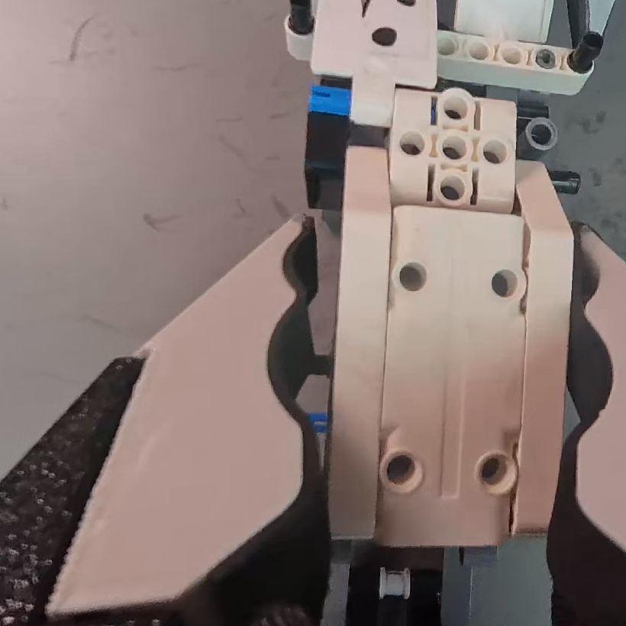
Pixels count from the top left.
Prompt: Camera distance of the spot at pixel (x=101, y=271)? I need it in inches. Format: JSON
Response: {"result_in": 7.8}

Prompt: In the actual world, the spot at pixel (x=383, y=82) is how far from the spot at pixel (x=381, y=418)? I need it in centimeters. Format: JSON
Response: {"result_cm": 6.2}

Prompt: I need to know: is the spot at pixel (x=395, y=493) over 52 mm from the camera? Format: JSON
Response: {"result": true}

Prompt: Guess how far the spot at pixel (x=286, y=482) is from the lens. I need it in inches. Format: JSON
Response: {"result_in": 3.0}

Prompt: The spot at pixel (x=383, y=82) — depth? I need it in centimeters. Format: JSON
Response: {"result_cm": 11.4}

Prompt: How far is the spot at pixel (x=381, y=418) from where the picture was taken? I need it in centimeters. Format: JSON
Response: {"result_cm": 9.9}

